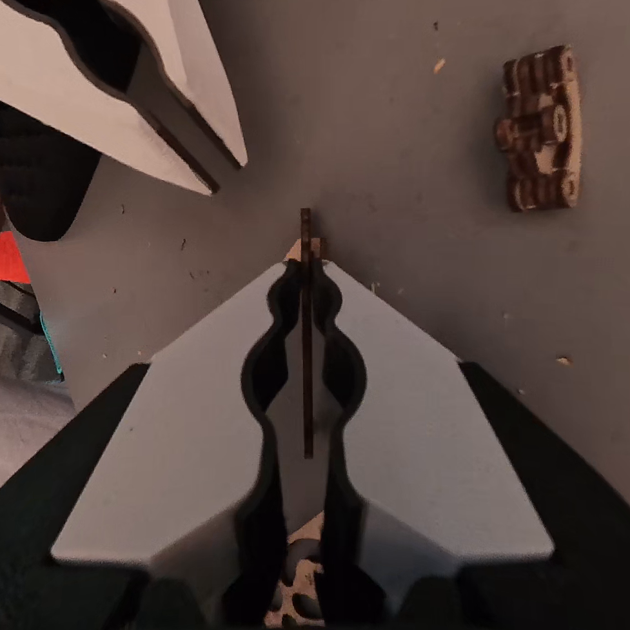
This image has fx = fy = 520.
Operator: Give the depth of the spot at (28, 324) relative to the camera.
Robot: The range from the camera to the spot at (28, 324) is 207.8 cm.
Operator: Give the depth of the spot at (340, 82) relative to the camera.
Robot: The range from the camera to the spot at (340, 82) is 15.0 cm.
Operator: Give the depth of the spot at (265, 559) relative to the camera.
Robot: The range from the camera to the spot at (265, 559) is 18.9 cm.
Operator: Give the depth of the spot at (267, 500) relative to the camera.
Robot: The range from the camera to the spot at (267, 500) is 7.5 cm.
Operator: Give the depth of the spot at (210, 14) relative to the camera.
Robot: The range from the camera to the spot at (210, 14) is 18.6 cm.
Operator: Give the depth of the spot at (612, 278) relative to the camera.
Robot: The range from the camera to the spot at (612, 278) is 10.8 cm.
